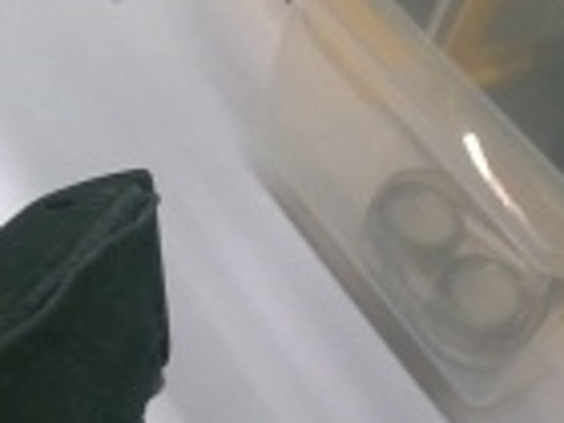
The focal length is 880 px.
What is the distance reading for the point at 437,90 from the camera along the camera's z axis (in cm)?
19.9

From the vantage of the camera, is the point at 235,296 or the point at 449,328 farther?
the point at 235,296

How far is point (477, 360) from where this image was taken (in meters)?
0.228

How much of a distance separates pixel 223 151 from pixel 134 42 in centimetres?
5.9

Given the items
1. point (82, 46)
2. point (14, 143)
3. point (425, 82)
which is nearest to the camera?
point (425, 82)

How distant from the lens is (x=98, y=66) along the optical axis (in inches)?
12.70

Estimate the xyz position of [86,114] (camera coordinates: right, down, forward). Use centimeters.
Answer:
(-6.2, -3.2, 30.5)

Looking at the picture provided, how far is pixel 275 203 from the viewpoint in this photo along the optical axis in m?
0.300

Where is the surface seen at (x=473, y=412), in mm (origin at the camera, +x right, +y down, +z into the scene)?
(57, 60, 260)

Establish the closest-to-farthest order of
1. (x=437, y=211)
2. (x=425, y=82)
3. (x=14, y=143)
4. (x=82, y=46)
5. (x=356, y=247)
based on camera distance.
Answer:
1. (x=425, y=82)
2. (x=437, y=211)
3. (x=356, y=247)
4. (x=14, y=143)
5. (x=82, y=46)

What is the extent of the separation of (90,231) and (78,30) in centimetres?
26.1

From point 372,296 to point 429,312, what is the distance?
0.046m

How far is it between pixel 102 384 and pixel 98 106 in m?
0.233

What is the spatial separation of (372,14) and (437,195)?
0.157 ft

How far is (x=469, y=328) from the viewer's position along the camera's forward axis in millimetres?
227

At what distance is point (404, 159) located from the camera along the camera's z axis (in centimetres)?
22.5

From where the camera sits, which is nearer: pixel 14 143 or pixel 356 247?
pixel 356 247

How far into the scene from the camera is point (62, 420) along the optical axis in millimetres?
78

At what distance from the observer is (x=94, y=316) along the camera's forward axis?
82mm

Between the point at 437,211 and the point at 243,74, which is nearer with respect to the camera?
the point at 437,211

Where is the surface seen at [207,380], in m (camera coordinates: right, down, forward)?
(-0.019, 0.045, 0.249)

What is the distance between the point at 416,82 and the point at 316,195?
73mm

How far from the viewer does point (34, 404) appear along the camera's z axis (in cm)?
7.4
